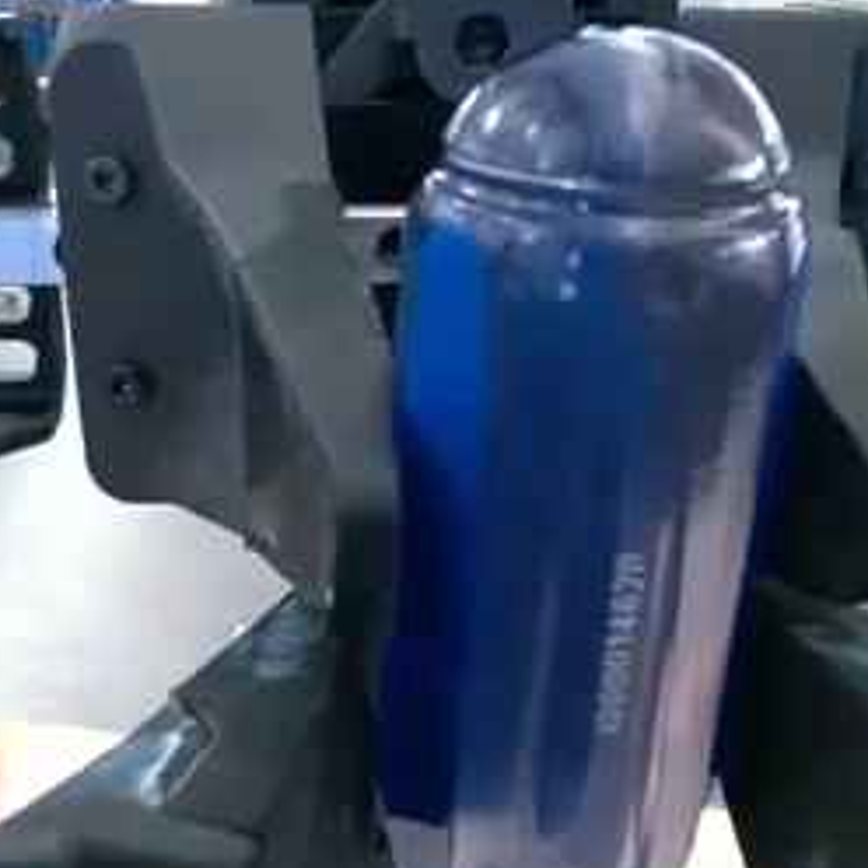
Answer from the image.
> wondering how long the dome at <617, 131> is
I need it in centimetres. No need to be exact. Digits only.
2
